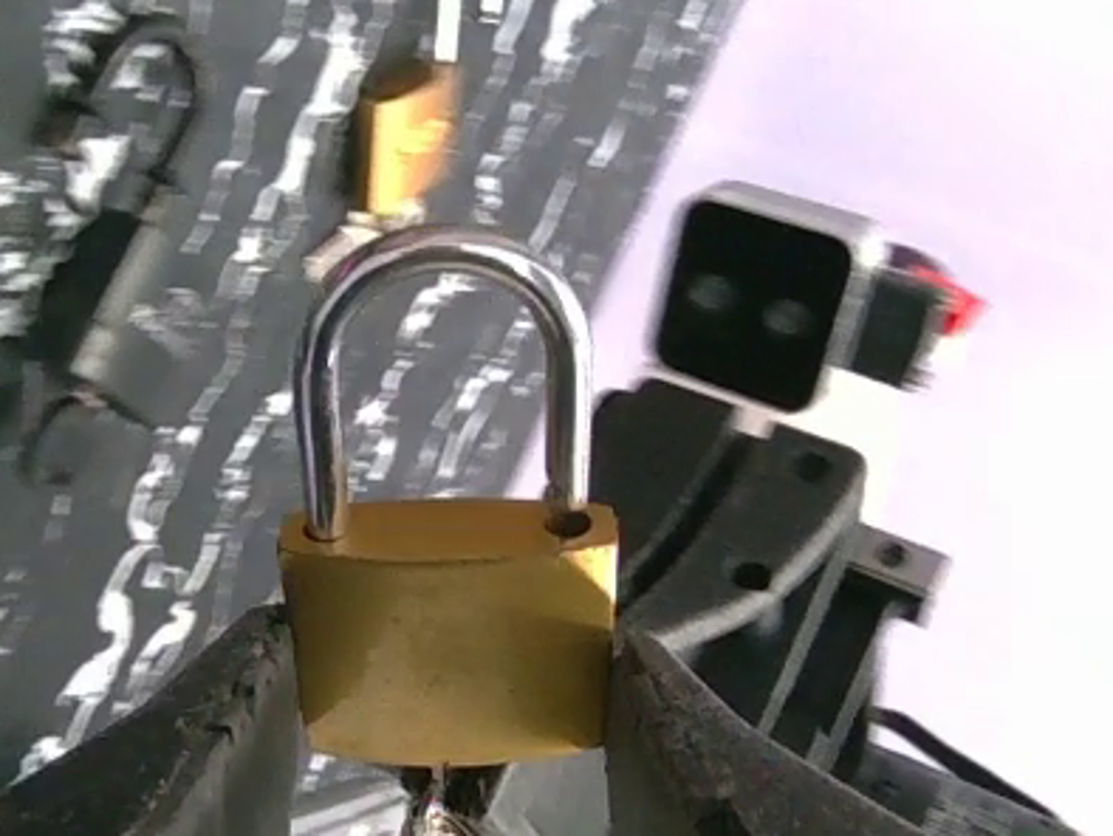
(1) When shrinking the frame from the right edge only, which survives the crop longest, the long-shackle brass padlock at [444, 591] or the black padlock at [105, 345]?
Solution: the black padlock
(2) Would you be wrong to say the black padlock at [105, 345] is in neither the centre nor the right of the picture?
Solution: no
